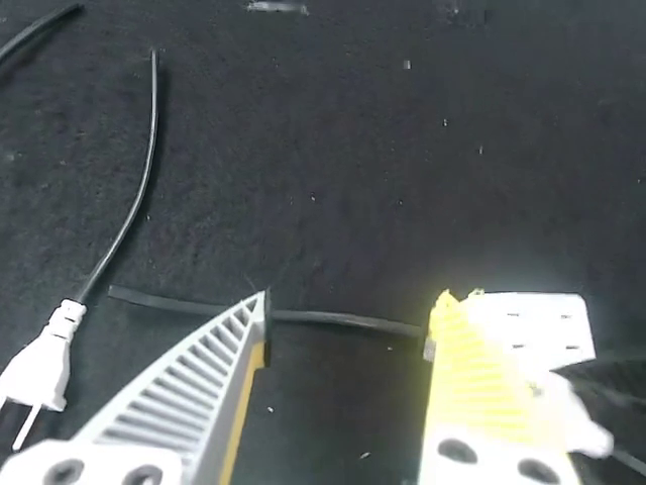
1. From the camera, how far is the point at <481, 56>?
26.6 cm.
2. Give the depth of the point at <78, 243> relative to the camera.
19.3 cm.
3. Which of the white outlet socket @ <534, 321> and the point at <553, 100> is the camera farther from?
The point at <553, 100>.
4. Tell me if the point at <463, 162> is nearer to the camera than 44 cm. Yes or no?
Yes.
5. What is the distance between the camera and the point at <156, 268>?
19.2 cm.
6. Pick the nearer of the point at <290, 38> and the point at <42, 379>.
The point at <42, 379>.
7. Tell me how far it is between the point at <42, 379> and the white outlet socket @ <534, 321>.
18.1 cm.
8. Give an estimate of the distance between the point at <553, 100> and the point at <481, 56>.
4.7 cm.
